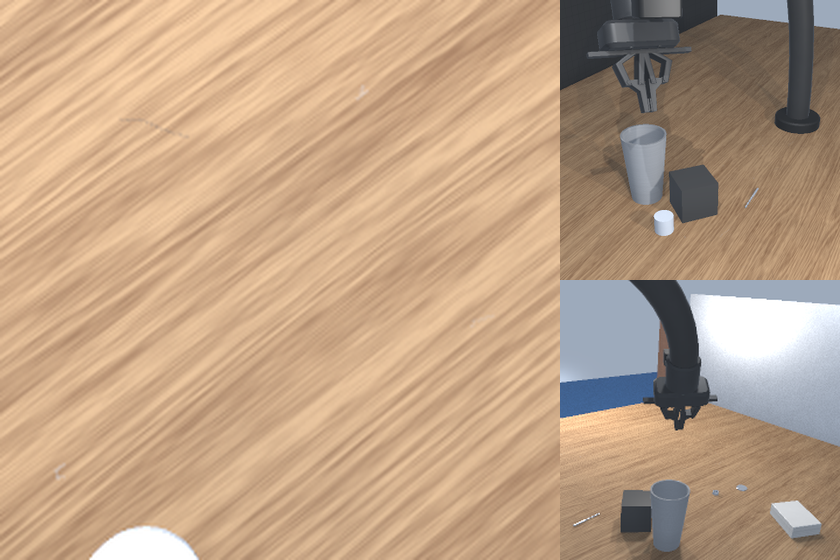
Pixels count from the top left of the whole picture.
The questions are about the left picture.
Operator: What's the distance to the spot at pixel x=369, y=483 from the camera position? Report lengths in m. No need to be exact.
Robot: 0.30 m.
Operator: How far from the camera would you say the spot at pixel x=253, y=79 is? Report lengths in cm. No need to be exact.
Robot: 31 cm.
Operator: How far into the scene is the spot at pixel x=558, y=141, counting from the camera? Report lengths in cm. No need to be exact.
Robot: 31 cm.
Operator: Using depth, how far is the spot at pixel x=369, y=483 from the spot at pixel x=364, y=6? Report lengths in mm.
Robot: 117 mm.
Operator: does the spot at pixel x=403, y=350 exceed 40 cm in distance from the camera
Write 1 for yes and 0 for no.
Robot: 0
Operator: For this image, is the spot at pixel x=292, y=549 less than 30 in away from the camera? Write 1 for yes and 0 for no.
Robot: 1
